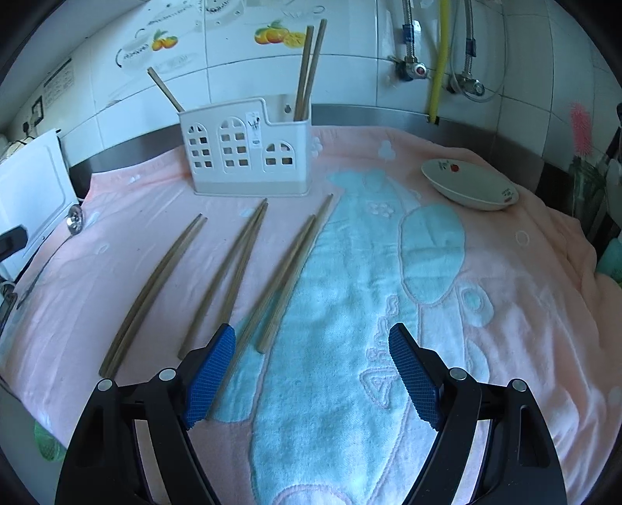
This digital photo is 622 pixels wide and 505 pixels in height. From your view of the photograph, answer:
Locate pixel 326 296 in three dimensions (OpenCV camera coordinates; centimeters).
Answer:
(1.3, 2.6, 19.6)

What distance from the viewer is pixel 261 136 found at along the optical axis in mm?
271

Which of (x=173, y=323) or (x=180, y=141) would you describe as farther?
(x=180, y=141)

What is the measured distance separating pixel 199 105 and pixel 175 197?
0.696ft

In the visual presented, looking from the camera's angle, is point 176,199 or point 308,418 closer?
point 308,418

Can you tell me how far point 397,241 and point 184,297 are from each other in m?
0.222

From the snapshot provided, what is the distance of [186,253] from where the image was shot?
24.0 centimetres

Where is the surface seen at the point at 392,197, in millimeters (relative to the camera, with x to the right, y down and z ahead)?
(120, -96, 324)

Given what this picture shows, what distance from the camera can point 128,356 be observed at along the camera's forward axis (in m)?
0.146

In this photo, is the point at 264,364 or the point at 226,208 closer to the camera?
the point at 264,364

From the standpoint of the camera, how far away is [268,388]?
139 mm

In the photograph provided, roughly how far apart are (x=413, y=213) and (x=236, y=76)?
40.9 centimetres

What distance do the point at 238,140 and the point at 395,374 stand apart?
31.5 cm

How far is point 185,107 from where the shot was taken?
368 mm

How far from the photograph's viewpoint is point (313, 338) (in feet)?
0.550

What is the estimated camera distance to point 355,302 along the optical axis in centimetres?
19.0

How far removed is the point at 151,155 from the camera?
406 millimetres

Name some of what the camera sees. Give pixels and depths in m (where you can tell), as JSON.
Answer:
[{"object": "white holder", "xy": [249, 152], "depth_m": 0.289}, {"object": "pink towel", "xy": [525, 291]}, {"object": "small dish", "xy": [470, 185], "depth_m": 0.355}]
